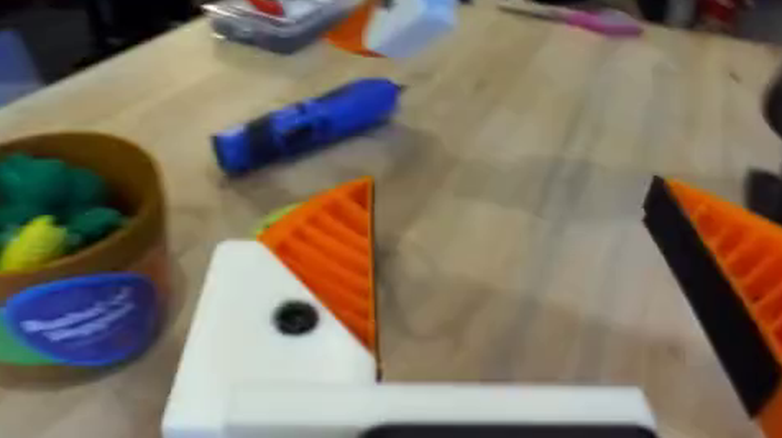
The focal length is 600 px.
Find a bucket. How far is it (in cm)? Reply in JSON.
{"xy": [36, 260], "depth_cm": 30.4}
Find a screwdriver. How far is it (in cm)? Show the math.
Location: (306, 125)
Edges: (300, 102), (318, 149)
Apparent span = √((318 − 300)² + (149 − 102)²) = 50 px
Real span ≈ 4.8 cm
Depth = focal length × real span / apparent span = 600 × 4.8 / 50 = 57.6 cm
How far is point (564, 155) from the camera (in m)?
0.573
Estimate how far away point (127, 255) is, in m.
0.316
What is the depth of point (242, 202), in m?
0.498
